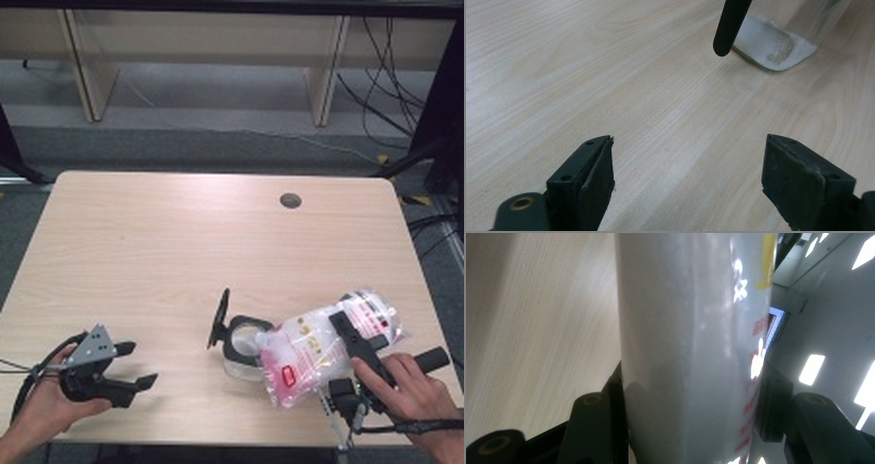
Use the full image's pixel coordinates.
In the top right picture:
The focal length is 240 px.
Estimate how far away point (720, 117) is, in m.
0.17
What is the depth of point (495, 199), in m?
0.12
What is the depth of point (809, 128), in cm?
16.8
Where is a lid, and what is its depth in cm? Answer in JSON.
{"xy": [732, 26], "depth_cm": 16.1}
